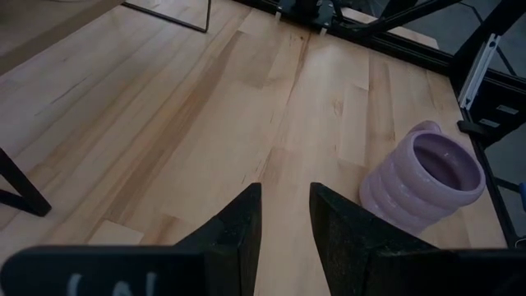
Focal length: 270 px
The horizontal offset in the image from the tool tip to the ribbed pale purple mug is 0.138 metres right.
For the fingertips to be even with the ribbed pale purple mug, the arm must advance 0.127 metres.
